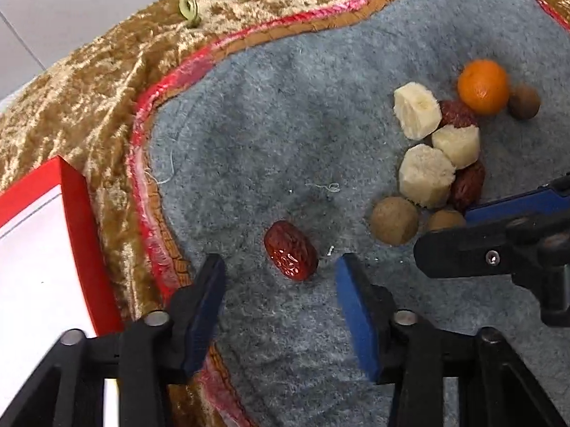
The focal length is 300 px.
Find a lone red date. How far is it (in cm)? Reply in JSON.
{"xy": [291, 257], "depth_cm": 12.1}
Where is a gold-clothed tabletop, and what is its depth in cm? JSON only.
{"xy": [91, 93], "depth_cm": 18.9}
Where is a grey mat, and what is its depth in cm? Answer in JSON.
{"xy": [295, 136], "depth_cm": 15.3}
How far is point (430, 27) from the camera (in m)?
0.167
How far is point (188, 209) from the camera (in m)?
0.139
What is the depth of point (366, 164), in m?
0.148
